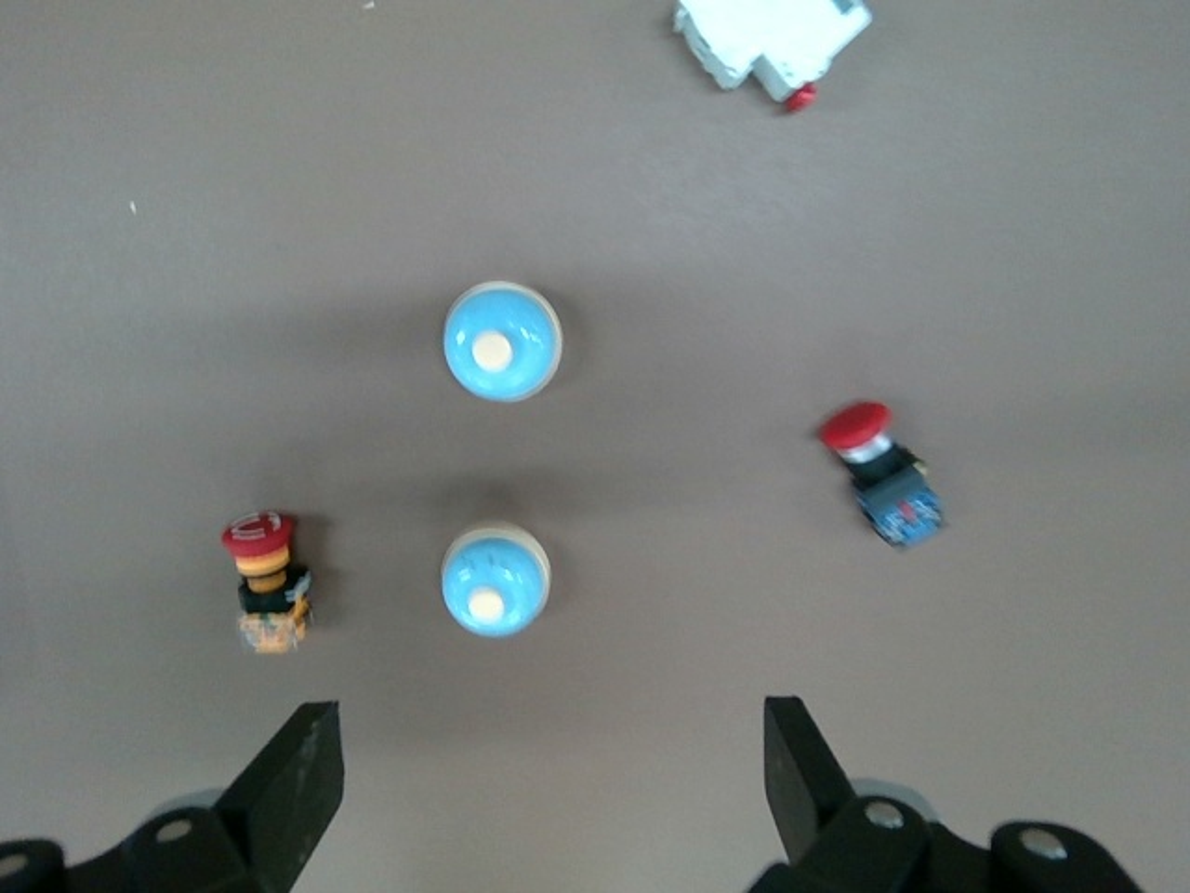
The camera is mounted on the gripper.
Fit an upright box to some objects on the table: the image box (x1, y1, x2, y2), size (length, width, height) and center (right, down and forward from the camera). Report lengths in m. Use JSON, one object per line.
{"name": "blue round button", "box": [444, 281, 562, 402], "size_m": [0.057, 0.056, 0.040], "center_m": [-0.046, -0.057, 0.381]}
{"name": "small bottle with red cap", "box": [818, 402, 943, 547], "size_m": [0.082, 0.038, 0.031], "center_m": [0.158, 0.014, 0.399]}
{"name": "blue round button", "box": [443, 523, 550, 638], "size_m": [0.057, 0.054, 0.043], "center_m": [-0.056, 0.076, 0.419]}
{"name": "small bottle with red cap", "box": [221, 510, 311, 653], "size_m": [0.079, 0.039, 0.034], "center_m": [-0.190, 0.079, 0.430]}

